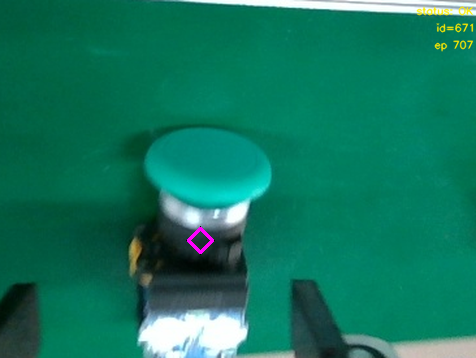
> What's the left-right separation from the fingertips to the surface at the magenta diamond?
11 mm right
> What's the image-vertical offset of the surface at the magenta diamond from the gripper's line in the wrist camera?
19 mm up
